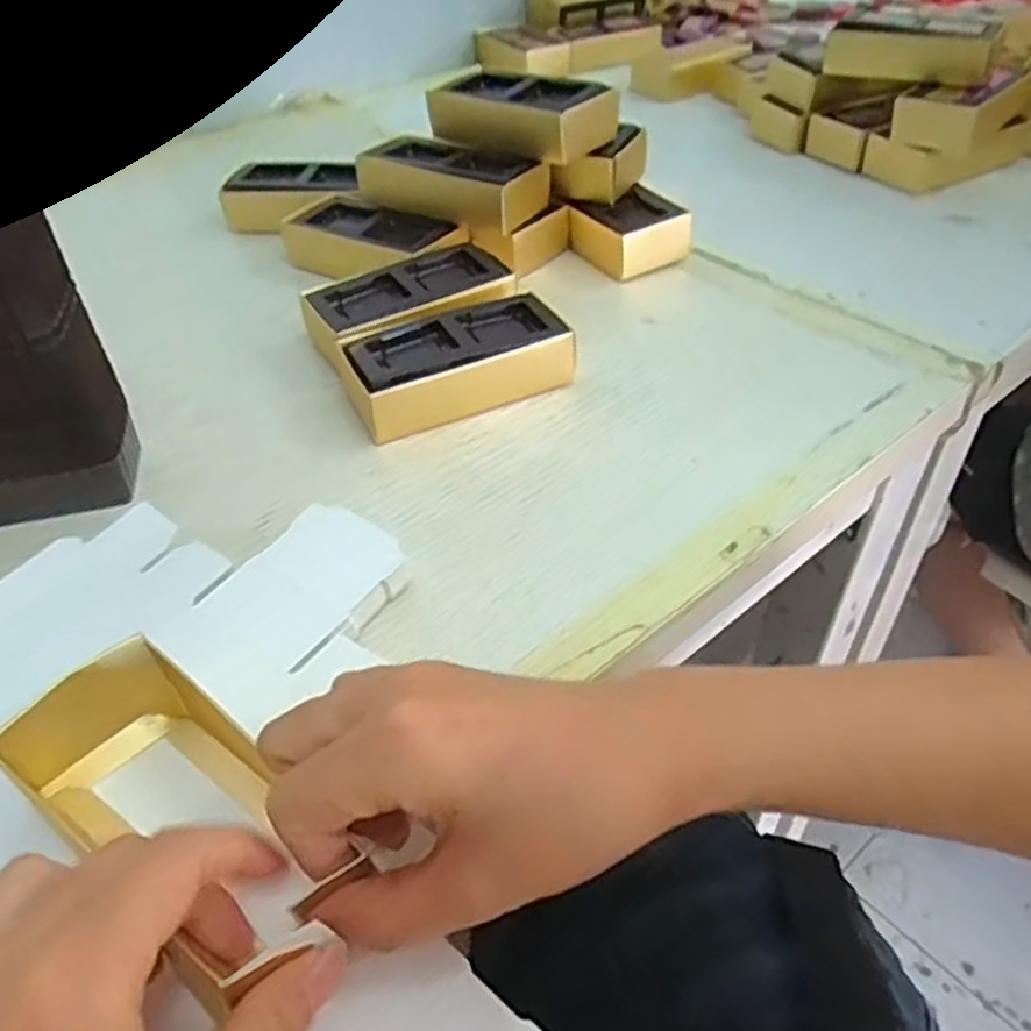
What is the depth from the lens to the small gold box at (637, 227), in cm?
54.4
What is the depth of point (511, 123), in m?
0.514
